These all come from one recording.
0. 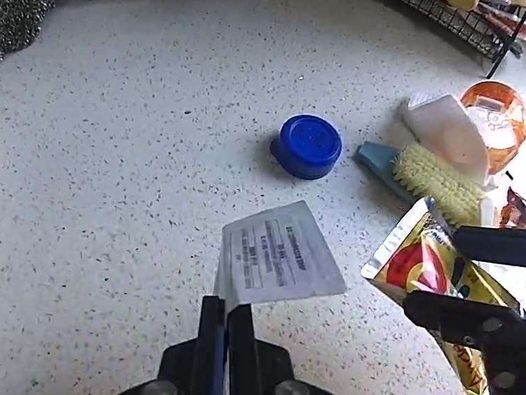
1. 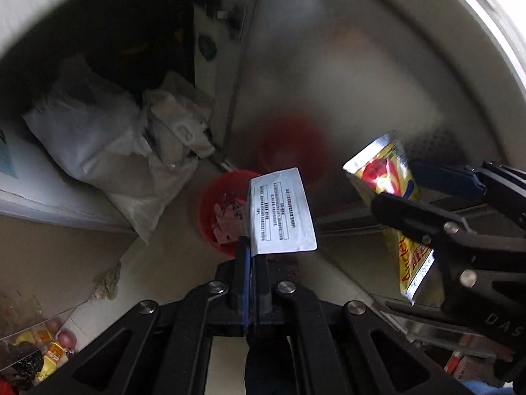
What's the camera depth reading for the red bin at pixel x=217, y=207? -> 70.1 cm
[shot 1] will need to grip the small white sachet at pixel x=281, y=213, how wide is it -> 3.3 cm
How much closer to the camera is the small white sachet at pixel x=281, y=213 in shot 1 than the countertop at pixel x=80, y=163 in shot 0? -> 15.8 cm
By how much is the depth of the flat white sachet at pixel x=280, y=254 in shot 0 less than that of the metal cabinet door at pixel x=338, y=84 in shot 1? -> 10.6 cm
